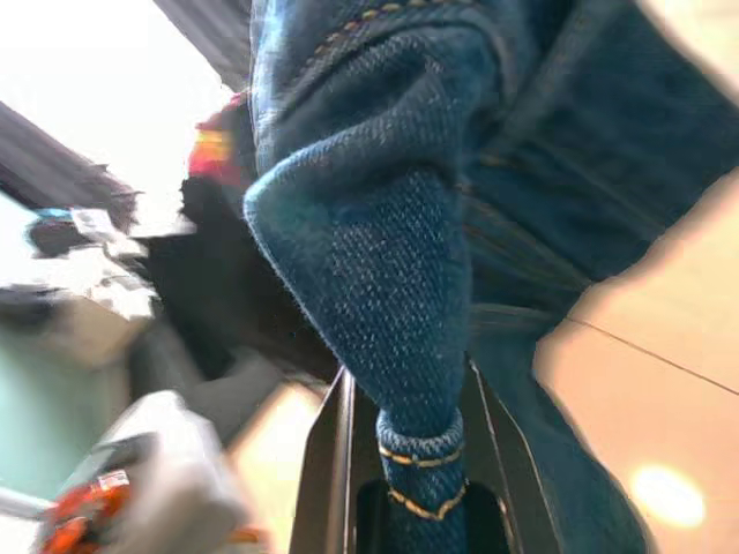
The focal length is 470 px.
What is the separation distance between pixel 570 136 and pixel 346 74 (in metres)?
0.07

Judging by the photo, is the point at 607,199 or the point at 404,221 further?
the point at 607,199

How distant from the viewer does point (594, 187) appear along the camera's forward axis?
133mm

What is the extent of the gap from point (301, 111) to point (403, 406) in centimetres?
4.8

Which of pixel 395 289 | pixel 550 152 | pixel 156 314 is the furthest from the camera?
pixel 156 314

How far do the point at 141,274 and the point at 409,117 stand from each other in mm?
869

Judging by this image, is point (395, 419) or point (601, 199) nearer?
point (395, 419)

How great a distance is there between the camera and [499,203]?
13.5cm

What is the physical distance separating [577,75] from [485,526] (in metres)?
0.10

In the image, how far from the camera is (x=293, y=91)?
0.08 meters

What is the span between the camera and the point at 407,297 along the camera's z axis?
0.203 ft

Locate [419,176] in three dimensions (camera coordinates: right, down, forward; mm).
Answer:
(6, -14, 64)

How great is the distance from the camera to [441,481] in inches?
2.55

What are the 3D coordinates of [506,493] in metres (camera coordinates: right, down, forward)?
(0.018, 0.030, 0.065)

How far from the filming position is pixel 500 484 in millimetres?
66

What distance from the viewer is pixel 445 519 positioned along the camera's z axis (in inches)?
2.53

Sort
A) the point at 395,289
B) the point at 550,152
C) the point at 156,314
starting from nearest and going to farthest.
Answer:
the point at 395,289 < the point at 550,152 < the point at 156,314

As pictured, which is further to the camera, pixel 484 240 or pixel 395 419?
pixel 484 240

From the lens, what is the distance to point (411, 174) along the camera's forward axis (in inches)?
2.51

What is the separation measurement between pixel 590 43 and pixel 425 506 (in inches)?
4.11

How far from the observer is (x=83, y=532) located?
3.286 ft

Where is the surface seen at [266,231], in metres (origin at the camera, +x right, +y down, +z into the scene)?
(-0.015, -0.006, 0.067)

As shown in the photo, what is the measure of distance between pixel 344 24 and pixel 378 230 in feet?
0.11
